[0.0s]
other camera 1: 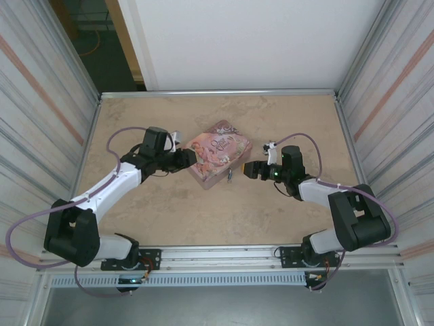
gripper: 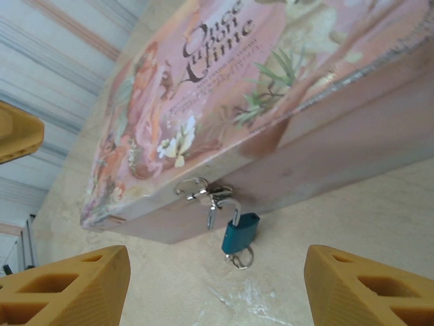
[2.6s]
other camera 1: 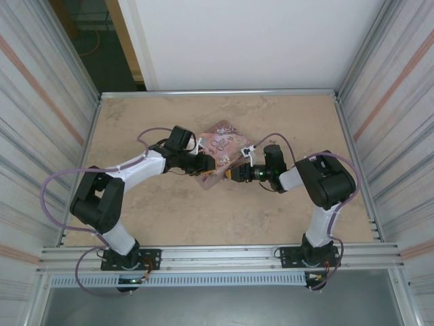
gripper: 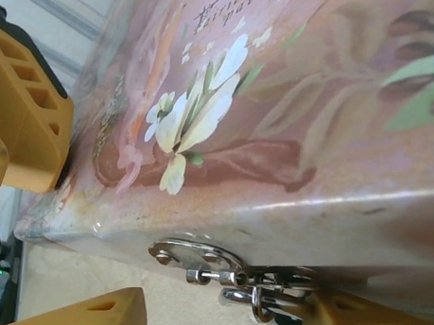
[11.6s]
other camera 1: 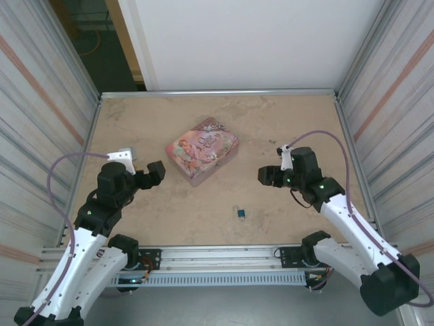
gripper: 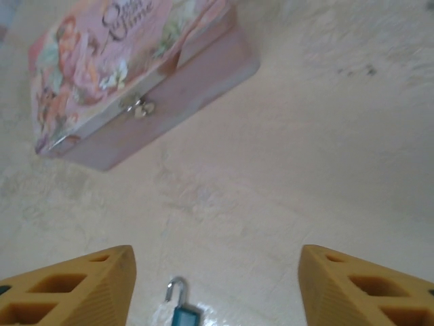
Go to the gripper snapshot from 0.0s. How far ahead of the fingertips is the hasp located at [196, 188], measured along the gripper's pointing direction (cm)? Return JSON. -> {"result_cm": 5.7}
